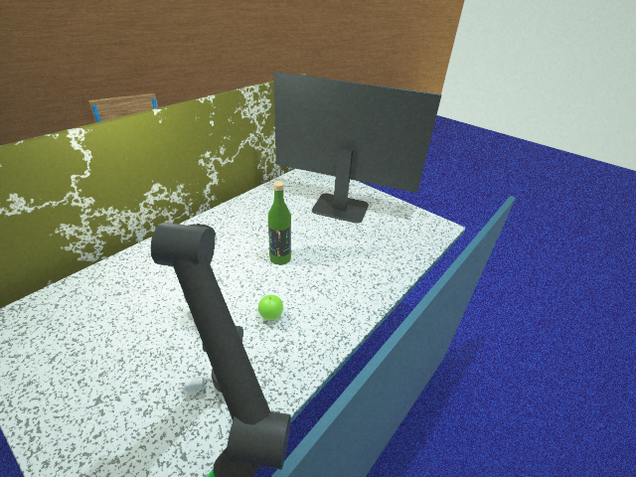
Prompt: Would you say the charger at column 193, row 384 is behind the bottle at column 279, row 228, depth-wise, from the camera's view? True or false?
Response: False

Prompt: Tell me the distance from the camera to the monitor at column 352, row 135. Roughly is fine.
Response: 135 cm

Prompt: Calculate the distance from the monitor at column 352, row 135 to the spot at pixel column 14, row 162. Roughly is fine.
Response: 104 cm

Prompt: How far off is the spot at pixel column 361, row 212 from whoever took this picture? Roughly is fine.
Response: 152 cm

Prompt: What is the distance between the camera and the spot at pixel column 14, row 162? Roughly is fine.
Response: 98 cm

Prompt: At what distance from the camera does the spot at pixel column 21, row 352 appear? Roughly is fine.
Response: 94 cm

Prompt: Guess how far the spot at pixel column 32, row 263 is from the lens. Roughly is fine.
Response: 112 cm

